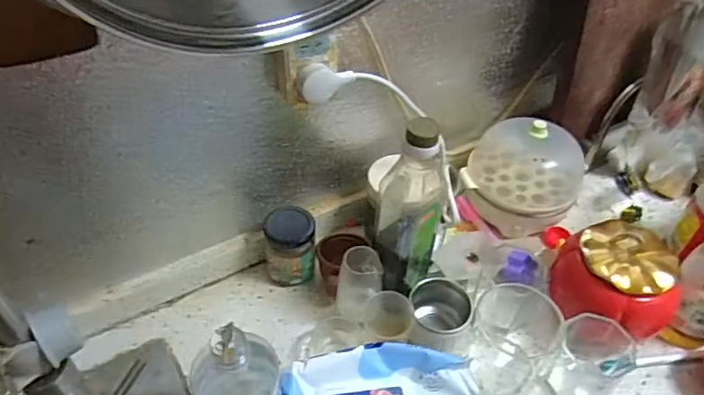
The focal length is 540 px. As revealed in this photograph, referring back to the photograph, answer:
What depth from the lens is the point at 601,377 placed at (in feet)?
1.866

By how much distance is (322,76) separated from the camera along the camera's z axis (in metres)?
0.510

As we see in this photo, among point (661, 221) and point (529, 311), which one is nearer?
point (529, 311)

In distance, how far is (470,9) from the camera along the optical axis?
62.9 centimetres

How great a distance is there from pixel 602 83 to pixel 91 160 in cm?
64.1

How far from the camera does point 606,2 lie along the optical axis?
644mm

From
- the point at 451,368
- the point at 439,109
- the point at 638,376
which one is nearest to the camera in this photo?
the point at 451,368

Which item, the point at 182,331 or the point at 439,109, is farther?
the point at 439,109

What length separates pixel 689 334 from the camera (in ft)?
1.933

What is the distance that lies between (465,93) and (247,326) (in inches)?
16.20

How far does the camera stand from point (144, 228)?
57.8 centimetres

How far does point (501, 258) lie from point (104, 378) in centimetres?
46.2

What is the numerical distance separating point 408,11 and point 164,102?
0.271 metres

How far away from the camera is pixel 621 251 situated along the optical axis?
560 millimetres

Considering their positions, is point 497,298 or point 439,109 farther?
point 439,109

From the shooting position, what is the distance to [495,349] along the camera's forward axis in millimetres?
609

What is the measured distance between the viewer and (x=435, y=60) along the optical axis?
0.650m

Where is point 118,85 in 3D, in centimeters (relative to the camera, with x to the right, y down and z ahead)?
(-19.8, -9.5, 45.6)

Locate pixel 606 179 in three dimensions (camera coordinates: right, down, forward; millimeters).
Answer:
(381, -28, 808)

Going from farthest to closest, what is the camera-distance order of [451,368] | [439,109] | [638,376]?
[439,109] > [638,376] > [451,368]

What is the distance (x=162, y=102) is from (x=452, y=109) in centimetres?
39.1

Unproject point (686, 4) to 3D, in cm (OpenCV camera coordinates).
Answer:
(40.6, -23.4, 65.5)

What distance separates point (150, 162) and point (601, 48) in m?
0.565
